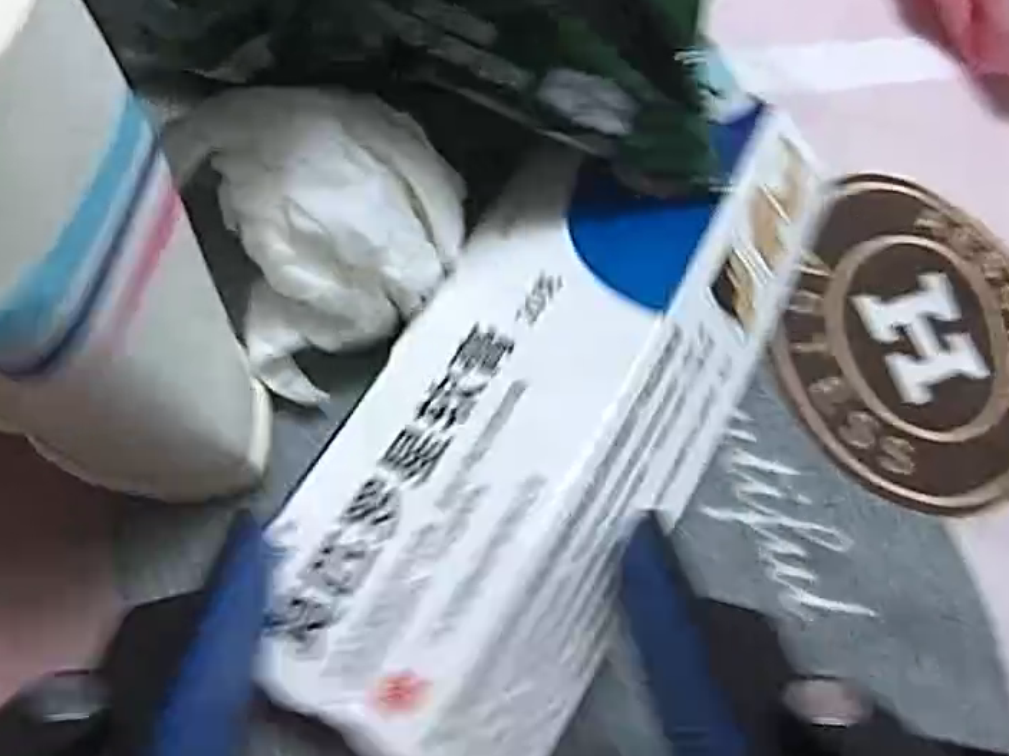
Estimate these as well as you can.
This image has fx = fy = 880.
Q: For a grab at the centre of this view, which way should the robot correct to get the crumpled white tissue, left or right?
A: left
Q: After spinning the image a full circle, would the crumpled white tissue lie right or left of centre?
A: left
